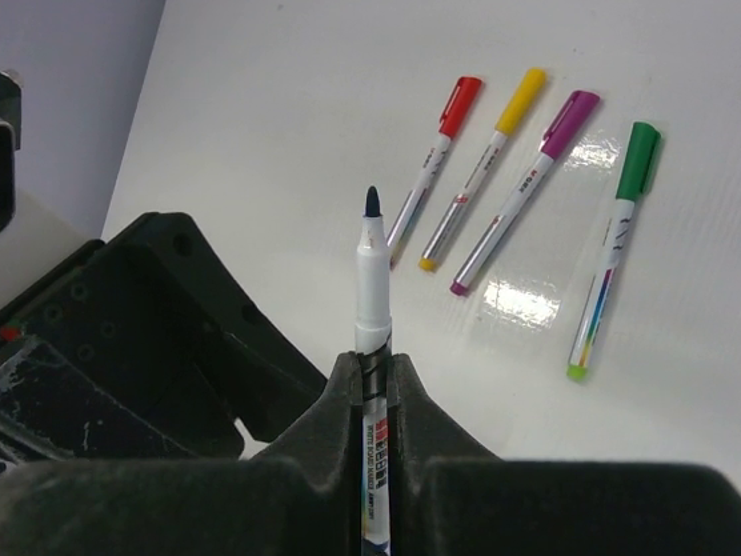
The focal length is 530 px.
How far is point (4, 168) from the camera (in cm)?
13.3
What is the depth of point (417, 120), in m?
0.376
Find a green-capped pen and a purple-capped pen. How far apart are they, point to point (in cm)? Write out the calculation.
Green-capped pen: at (643, 147), depth ~ 27.4 cm
Purple-capped pen: at (580, 102), depth ~ 29.6 cm
Offset in the image plane ~ 4.1 cm
Depth offset = 29.6 - 27.4 = 2.2 cm
Distance = sqrt(offset in the image plane**2 + depth offset**2) = sqrt(4.1**2 + 2.2**2) = 4.7 cm
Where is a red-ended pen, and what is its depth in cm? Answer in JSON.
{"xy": [468, 87], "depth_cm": 34.4}
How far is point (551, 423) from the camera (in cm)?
29.6
